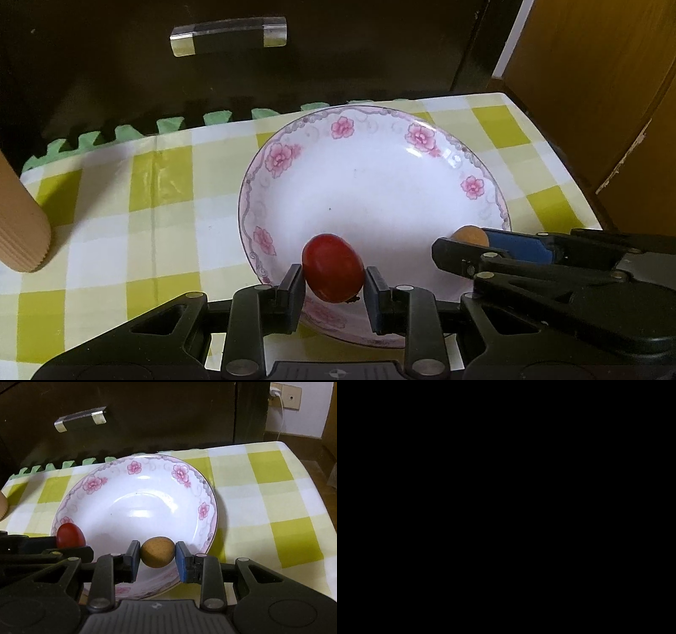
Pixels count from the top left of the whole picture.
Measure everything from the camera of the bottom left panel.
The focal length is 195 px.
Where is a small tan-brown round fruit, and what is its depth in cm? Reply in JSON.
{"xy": [157, 551], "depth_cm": 13.2}
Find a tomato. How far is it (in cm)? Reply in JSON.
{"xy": [70, 535], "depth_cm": 16.6}
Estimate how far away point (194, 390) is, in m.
0.221
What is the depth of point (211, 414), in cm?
24.4
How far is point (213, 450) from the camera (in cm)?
27.2
